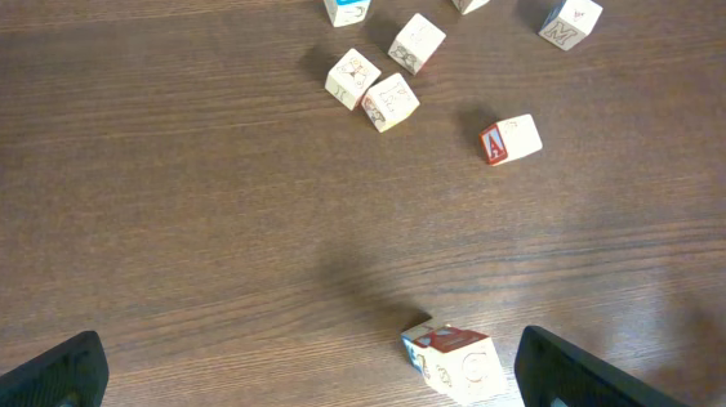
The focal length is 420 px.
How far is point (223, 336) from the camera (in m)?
0.317
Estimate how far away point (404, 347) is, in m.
0.328
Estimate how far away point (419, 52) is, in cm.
33.7
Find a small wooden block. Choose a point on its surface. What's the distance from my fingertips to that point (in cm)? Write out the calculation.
Where the fingertips would meet: at (310, 352), depth ~ 9.5 cm
Small wooden block: at (573, 18), depth ~ 35.2 cm
Ahead = object depth - fingertip depth = 35.2 - 9.5 = 25.7 cm
Right of the fingertips ~ 22.0 cm
Down from the fingertips ~ -19.2 cm
Total distance = sqrt(ahead**2 + right**2 + down**2) = sqrt(25.7**2 + 22.0**2 + (-19.2)**2) = 38.9 cm
